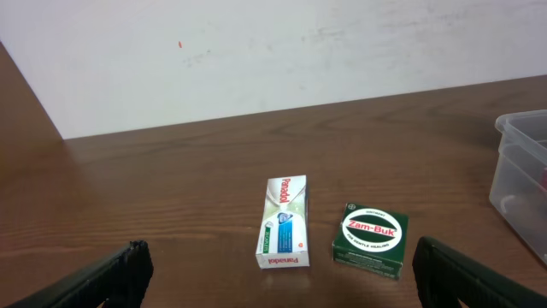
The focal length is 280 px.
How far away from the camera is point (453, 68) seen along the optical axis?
0.560m

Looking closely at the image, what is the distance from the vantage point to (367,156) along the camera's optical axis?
1.377 ft

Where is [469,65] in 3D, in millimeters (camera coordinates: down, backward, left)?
(-181, -557, -395)

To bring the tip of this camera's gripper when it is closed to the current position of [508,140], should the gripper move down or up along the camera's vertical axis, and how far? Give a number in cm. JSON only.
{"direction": "up", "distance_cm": 4.7}

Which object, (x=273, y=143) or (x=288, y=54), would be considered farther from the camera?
(x=288, y=54)

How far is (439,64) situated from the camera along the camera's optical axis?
55.8 cm

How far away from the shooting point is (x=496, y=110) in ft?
1.554

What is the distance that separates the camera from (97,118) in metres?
0.631

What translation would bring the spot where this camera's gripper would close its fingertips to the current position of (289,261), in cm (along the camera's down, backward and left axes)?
(7.0, -17.4, -1.5)

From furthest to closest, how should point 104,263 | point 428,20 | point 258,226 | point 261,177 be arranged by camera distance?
point 428,20 > point 261,177 > point 258,226 > point 104,263

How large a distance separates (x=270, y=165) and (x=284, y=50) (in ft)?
0.826

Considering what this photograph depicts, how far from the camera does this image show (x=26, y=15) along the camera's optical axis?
52.3 centimetres

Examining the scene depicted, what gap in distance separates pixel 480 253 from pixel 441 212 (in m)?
0.057

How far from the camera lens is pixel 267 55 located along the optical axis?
1.820 feet

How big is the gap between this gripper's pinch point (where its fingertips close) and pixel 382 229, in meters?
0.206

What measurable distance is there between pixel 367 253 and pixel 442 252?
7.39 inches

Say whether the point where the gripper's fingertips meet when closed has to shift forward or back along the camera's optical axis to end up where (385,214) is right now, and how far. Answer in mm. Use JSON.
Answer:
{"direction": "forward", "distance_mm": 188}

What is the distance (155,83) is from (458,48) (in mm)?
619

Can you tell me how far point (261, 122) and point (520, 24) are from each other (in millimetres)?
527

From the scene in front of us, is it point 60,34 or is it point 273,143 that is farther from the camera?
point 60,34

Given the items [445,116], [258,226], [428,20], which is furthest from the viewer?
[428,20]

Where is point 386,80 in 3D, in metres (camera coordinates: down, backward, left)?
(-0.154, -0.577, -0.233)

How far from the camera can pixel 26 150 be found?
568mm

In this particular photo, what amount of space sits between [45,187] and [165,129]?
23.8cm

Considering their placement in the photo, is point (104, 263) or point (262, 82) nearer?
point (104, 263)

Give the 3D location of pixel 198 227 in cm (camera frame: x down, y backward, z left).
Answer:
(9.0, -34.4, 9.5)

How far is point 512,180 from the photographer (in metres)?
0.258
